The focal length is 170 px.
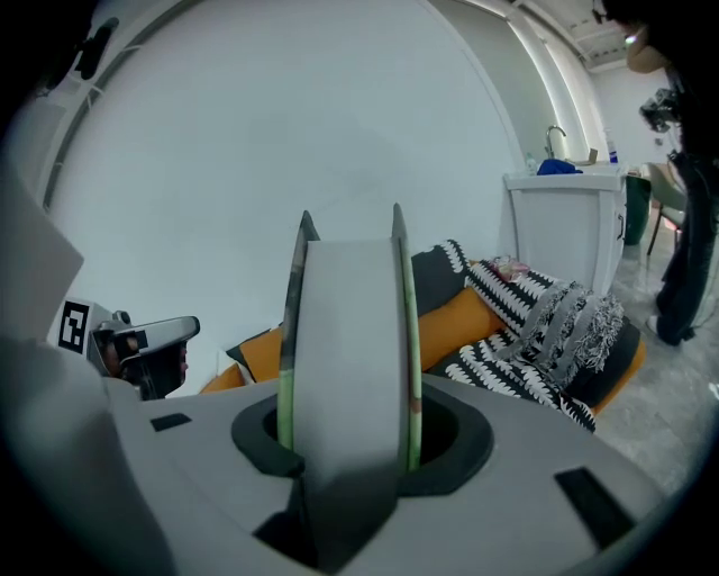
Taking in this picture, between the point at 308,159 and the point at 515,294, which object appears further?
the point at 308,159

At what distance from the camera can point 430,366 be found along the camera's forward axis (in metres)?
0.469

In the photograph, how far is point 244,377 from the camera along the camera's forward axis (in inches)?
20.61

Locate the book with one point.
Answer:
(349, 339)

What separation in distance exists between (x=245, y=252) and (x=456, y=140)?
2.952ft

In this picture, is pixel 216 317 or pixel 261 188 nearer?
pixel 261 188

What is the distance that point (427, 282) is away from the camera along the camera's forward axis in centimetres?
56.6

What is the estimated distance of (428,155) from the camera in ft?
1.644

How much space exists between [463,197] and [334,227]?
0.524 meters

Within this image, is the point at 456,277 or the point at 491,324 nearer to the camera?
the point at 491,324

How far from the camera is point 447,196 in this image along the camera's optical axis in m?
0.562

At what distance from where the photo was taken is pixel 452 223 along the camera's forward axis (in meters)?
0.602

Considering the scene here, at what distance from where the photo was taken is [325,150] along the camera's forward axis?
452 mm

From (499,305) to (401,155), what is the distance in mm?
582

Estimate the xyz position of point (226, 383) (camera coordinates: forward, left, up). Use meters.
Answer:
(0.477, 0.496, -0.350)

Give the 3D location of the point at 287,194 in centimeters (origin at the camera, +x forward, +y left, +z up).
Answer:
(48.0, 23.9, 30.1)

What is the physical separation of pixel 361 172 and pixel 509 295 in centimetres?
58.8

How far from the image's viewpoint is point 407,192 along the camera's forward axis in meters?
0.540
